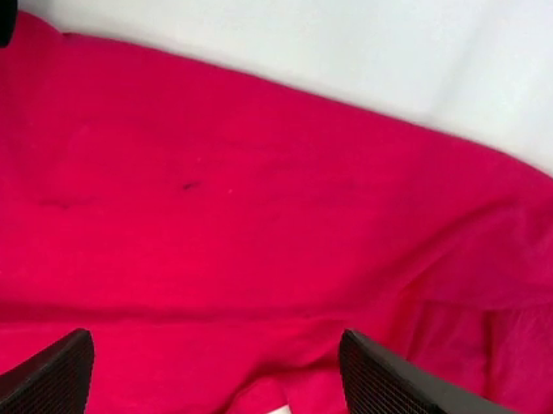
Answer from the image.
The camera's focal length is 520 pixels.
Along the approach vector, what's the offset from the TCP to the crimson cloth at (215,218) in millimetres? 164 mm
